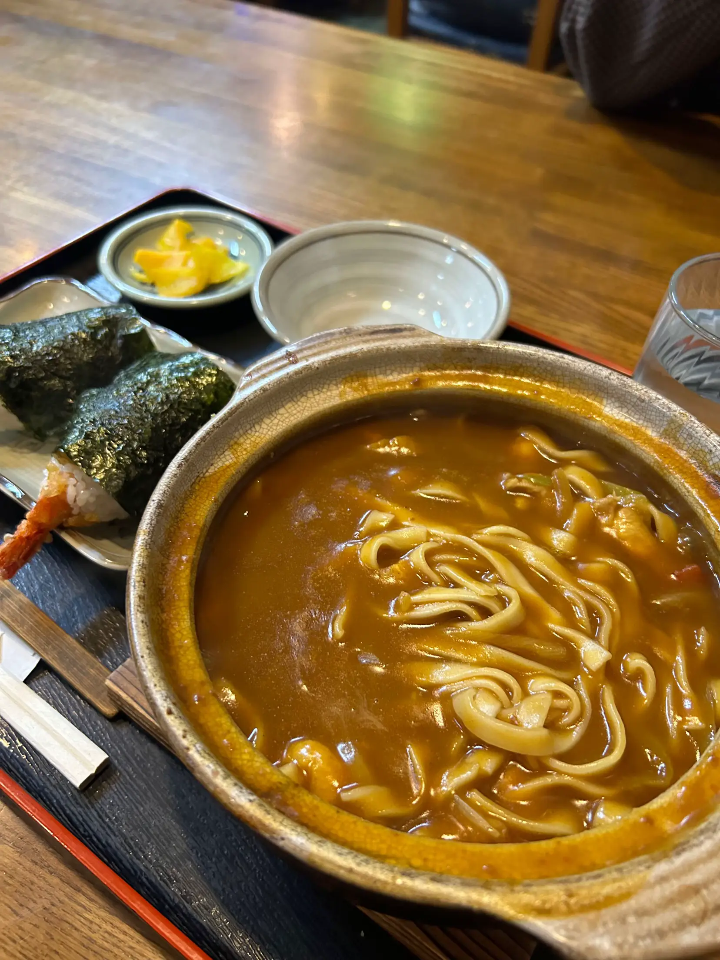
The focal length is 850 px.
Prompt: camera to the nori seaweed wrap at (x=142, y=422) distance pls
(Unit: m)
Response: 0.358 m

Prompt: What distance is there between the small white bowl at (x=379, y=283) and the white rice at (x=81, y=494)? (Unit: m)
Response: 0.214 m

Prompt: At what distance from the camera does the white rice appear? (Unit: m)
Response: 0.335 m

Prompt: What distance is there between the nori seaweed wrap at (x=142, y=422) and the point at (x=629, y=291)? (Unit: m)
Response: 0.275 m

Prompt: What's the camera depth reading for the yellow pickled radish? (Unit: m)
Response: 0.454 m

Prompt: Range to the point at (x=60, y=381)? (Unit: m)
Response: 0.384 m

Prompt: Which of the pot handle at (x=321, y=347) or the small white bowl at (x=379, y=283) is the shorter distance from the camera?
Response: the pot handle

